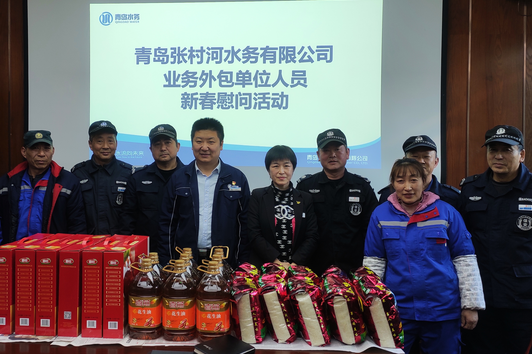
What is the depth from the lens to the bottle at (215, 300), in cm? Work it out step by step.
Opposite edges: (213, 260), (213, 338)
Real span across the view ≈ 34.5 cm
Span in the image = 338 - 260 = 78 px
Focal length ≈ 500 px
Distance = focal length * real span / span in the image = 500 * 34.5 / 78 = 221.2 cm
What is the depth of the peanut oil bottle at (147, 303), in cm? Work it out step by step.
Opposite edges: (146, 258), (145, 339)
Real span across the view ≈ 36.6 cm
Span in the image = sqrt((146 - 145)^2 + (339 - 258)^2) = 81 px
Distance = focal length * real span / span in the image = 500 * 36.6 / 81 = 225.9 cm
